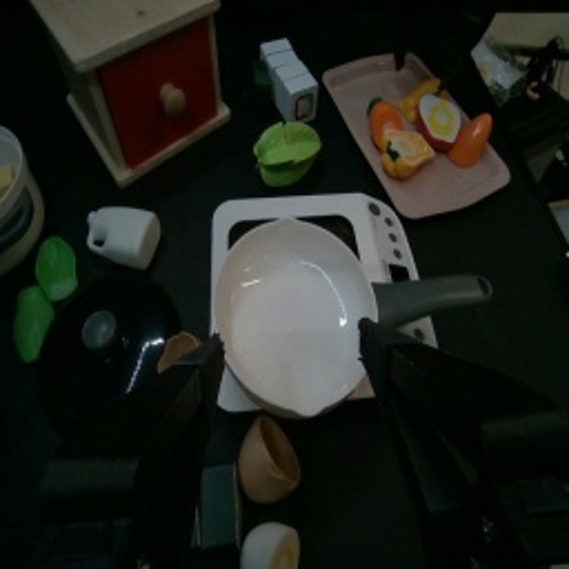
[request] In this picture, how far from the camera is the white cup located at (121, 234)?
A) 68.9 cm
B) 46.2 cm
C) 31.0 cm
D) 20.8 cm
[reply] C)
[request] The surface at (107, 265) — depth?
A) 32.1 cm
B) 14.8 cm
[reply] A)
[request] Tell me how far it is between the surface at (316, 458) and the white cup located at (121, 234).
A) 15.5 cm
B) 22.1 cm
C) 10.9 cm
D) 31.5 cm
[reply] B)
